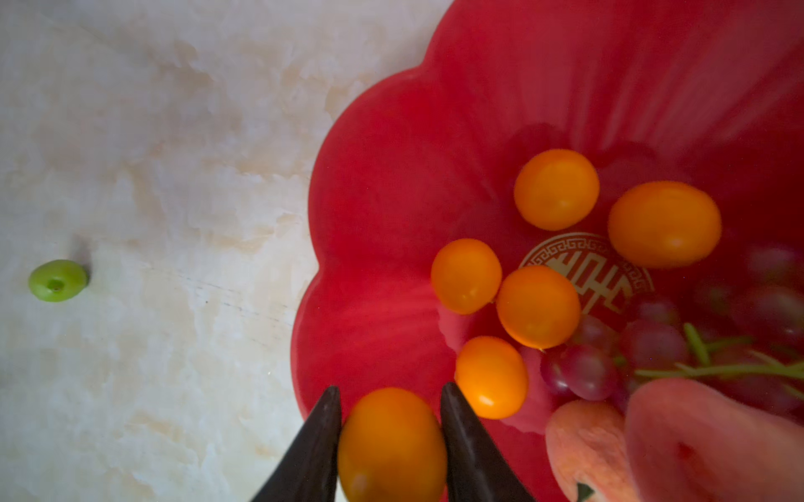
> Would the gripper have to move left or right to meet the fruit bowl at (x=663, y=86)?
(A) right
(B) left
A
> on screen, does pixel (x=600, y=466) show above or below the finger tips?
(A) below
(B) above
A
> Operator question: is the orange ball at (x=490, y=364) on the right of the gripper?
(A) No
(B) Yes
B
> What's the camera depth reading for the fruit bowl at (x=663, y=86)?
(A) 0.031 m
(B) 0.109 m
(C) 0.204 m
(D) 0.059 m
B
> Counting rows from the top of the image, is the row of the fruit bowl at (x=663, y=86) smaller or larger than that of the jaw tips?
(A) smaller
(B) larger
A
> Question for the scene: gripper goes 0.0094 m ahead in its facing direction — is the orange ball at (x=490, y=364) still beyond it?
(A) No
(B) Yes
B
